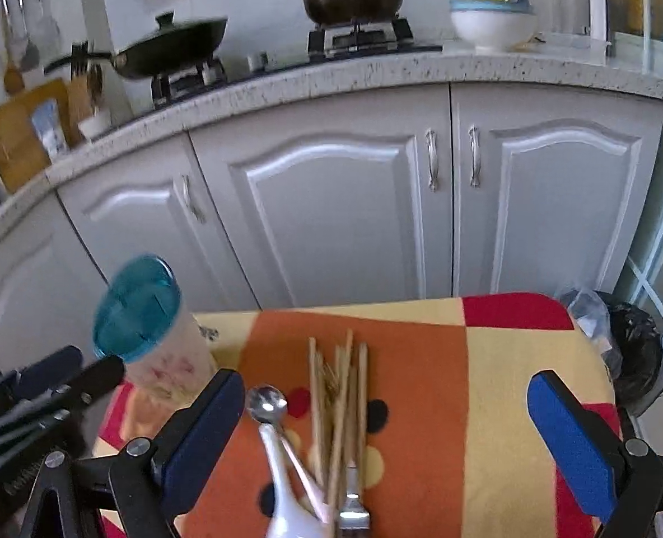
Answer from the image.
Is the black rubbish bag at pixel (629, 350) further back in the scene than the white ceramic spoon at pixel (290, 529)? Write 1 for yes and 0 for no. 1
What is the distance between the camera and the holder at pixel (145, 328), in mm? 344 millimeters
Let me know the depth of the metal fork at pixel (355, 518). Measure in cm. 22.6 centimeters
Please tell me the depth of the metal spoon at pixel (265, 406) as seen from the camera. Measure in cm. 32.3 centimeters
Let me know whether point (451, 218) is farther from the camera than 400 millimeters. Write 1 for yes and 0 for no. 1
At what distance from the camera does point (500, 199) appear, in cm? 56.2 centimeters
